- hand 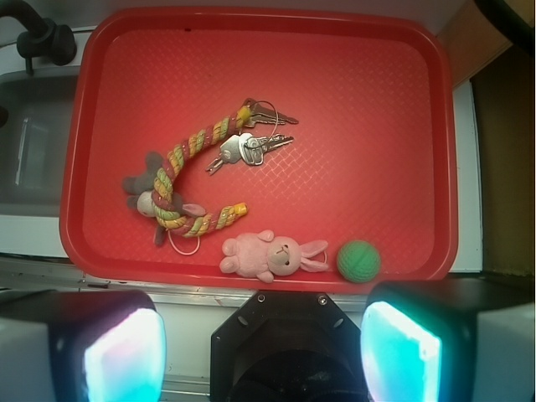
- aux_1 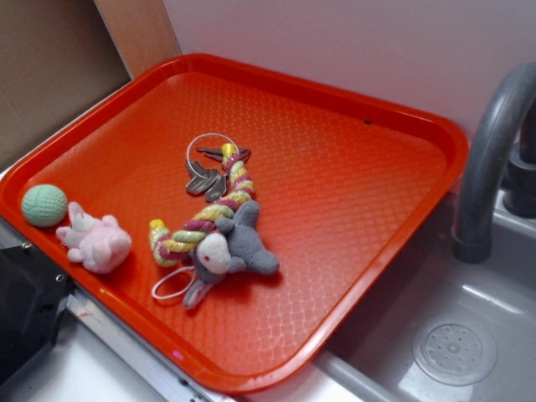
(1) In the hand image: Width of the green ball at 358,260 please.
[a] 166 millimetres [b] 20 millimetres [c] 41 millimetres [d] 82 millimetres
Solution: [c] 41 millimetres
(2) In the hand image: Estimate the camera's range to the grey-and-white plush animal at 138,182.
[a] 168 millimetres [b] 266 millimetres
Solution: [b] 266 millimetres
